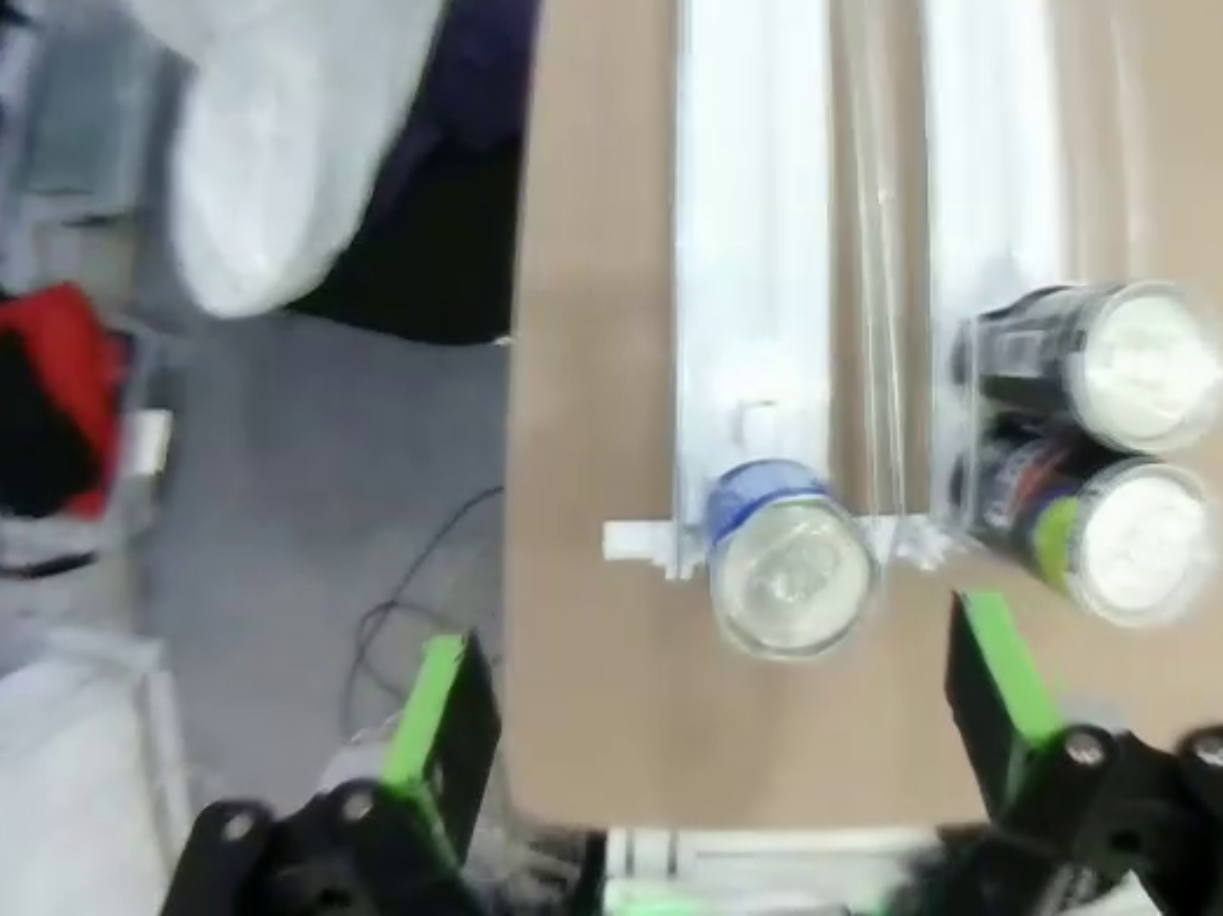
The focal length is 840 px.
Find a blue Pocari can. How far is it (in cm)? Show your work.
Pixel: (793, 565)
Edges: (708, 567), (869, 549)
Apparent size = sqrt((869 - 708)^2 + (567 - 549)^2) = 162 px
Physical size: about 4.8 cm
Distance from the camera = focal length * physical size / apparent size = 840 * 4.8 / 162 = 24.9 cm
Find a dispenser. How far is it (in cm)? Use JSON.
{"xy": [748, 141], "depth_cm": 37.9}
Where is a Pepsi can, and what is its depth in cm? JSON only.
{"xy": [1128, 535], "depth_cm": 24.4}
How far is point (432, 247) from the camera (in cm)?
87.7
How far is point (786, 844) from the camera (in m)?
0.53
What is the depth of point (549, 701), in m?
0.39
